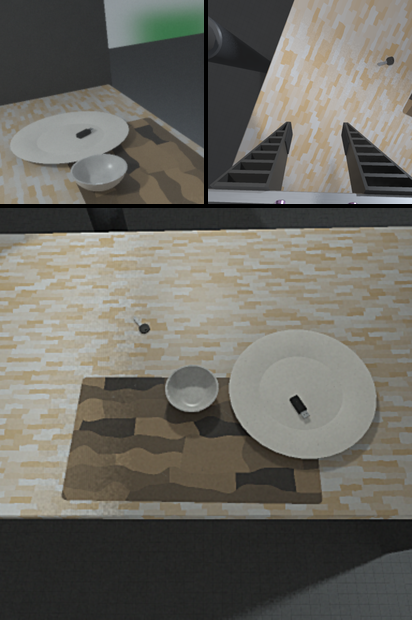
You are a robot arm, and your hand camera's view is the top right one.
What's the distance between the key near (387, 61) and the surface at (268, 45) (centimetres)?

Best guess: 77.4 centimetres.

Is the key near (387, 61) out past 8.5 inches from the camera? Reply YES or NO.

YES

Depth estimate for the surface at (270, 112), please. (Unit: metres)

Close to 0.317 metres.

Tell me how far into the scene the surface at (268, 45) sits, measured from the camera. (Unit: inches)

Somewhere near 33.8 inches.

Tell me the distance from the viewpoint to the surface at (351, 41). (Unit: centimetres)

Roughly 30.9 centimetres.

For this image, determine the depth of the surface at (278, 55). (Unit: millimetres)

295 millimetres.

